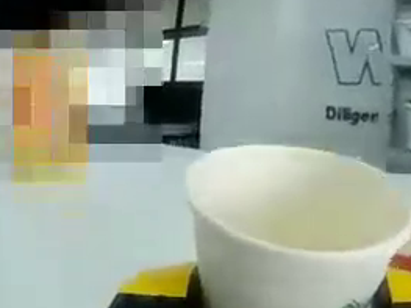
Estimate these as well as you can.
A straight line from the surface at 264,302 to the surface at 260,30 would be 2.85 m long.
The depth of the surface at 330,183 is 0.11 m.
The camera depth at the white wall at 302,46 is 2.61 m.
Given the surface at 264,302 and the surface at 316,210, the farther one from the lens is the surface at 316,210.
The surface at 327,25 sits 2.45 m from the camera.
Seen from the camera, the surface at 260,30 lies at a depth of 2.67 m.
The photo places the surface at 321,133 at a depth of 2.59 m.
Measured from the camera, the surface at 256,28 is 2.69 m away.
